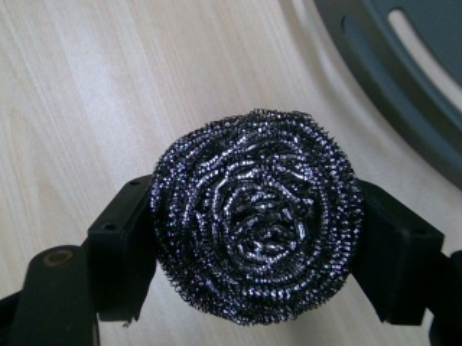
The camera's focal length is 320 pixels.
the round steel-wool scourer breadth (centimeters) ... 4.6
